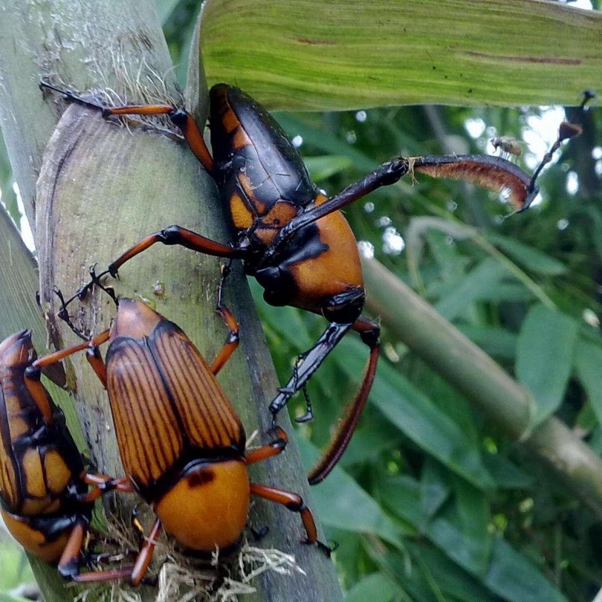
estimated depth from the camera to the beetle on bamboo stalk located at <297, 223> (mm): 127
